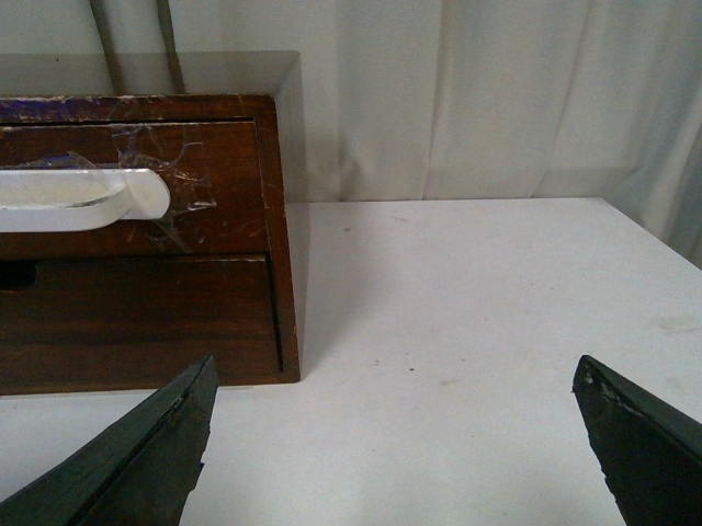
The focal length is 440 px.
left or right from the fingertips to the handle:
left
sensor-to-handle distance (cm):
21.7
